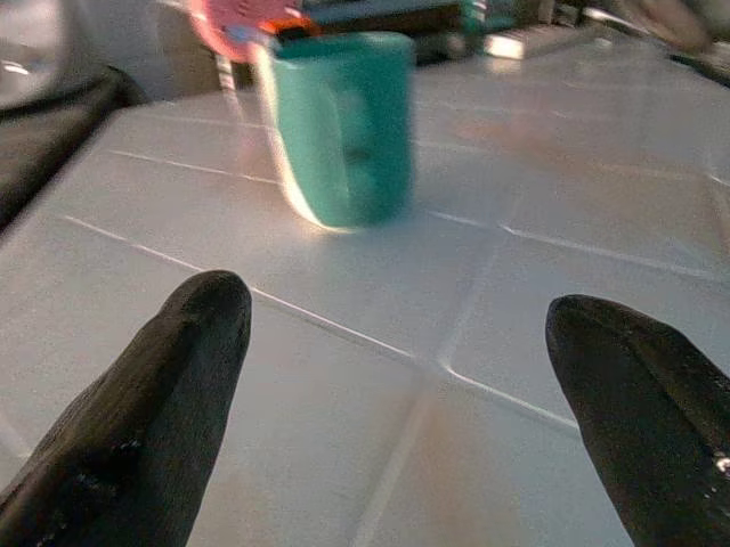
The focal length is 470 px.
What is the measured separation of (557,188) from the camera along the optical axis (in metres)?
0.280

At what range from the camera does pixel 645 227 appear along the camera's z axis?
23.4cm

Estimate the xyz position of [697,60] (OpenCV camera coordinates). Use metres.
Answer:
(0.346, -0.223, 0.486)

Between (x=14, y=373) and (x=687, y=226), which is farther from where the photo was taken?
(x=687, y=226)

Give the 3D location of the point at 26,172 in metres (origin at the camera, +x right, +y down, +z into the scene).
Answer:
(-0.333, -0.098, 0.449)

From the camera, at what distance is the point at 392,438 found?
0.492ft

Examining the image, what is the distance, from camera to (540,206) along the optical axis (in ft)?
0.868

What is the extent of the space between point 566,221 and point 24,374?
10.49 inches

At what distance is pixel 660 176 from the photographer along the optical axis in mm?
280

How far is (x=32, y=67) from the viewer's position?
0.636 m

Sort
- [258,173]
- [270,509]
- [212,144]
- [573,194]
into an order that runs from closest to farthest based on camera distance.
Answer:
[270,509] < [573,194] < [258,173] < [212,144]

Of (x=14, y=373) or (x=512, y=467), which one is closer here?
(x=512, y=467)

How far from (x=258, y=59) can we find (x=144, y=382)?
0.667ft

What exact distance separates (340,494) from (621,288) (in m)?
0.143

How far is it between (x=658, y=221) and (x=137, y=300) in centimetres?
26.9

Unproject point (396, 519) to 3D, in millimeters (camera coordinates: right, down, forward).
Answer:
(8, 69, 128)

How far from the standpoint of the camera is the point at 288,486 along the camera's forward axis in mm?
139

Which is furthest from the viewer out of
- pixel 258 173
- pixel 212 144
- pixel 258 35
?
pixel 258 35

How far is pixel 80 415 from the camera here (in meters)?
0.061

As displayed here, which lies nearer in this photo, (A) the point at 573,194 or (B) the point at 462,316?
(B) the point at 462,316

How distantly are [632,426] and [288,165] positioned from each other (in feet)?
0.675

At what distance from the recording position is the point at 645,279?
20.0cm

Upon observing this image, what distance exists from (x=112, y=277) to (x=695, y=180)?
33.9cm
